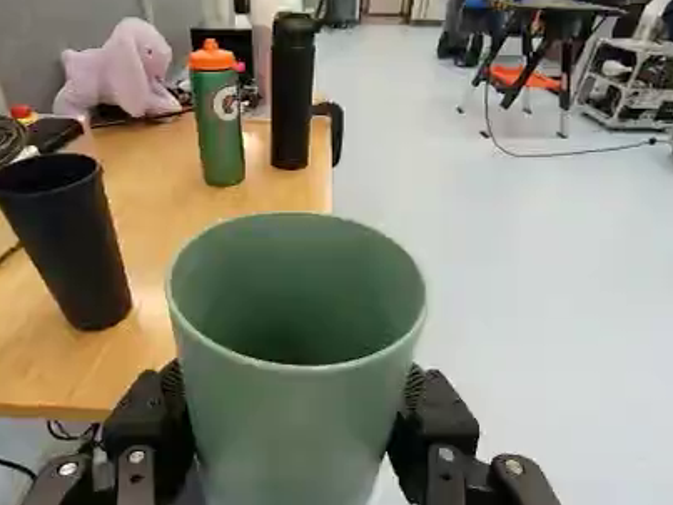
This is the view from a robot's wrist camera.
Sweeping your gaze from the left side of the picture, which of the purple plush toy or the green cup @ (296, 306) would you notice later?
The green cup.
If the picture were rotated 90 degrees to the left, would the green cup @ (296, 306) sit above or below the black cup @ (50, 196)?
Above.
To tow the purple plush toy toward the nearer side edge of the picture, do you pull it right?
No.
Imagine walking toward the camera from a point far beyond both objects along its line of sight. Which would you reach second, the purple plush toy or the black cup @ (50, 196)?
The black cup.
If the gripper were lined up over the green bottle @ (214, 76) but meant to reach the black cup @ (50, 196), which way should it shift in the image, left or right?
Left.
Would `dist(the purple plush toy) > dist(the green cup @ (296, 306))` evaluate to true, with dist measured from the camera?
Yes.
